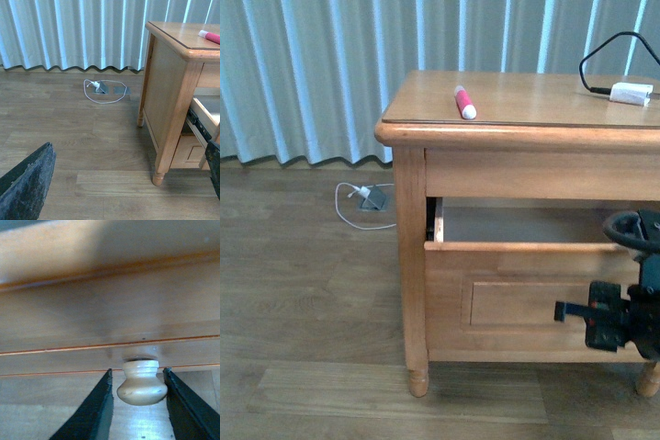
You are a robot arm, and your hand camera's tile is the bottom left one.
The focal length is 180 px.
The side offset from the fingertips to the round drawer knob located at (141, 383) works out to 0.002 meters right.
